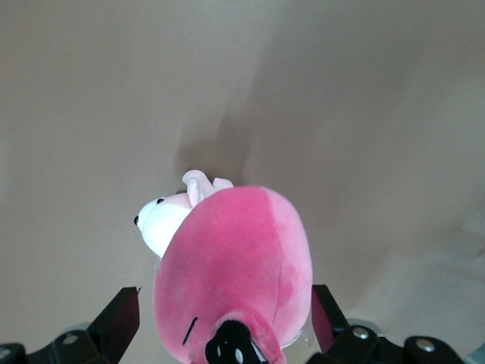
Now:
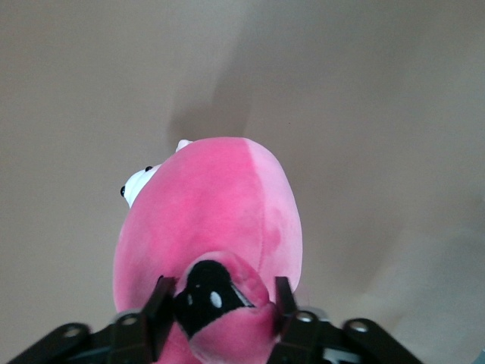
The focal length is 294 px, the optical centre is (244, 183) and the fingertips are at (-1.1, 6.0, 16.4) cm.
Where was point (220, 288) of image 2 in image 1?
[243, 346]
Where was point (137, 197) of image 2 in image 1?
[171, 245]
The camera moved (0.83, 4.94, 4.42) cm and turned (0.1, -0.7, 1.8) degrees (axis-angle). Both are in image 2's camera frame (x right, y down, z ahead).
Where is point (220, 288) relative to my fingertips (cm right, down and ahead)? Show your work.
In image 1: (243, 346)
Lens distortion: small
With the camera's turn undone = (243, 346) rotated by (-0.1, 0.7, -1.8) degrees = (252, 347)
Shift in y = 347 − 288 = 59 px
Pixels from centre = 347 − 183 = 164 px
Depth = (focal length × move down − pixels from centre × move ahead) ÷ shift = (294 × 4.94 − 164 × 4.42) ÷ 59 = (1452.36 − 724.88) ÷ 59 = 727.48 ÷ 59 = 12.3 cm
Right of the camera = (x − centre x) × depth ÷ focal length = (220 − 244) × 12.3 ÷ 294 = -1.0 cm
Down from the camera = (y − centre y) × depth ÷ focal length = (288 − 183) × 12.3 ÷ 294 = 4.4 cm
Offset = (right, down, depth) − fingertips = (-1.0, 4.4, 12.3) − (-1.1, 6.0, 16.4) = (0.1, -1.6, -4.1) cm
Between the fingers? no
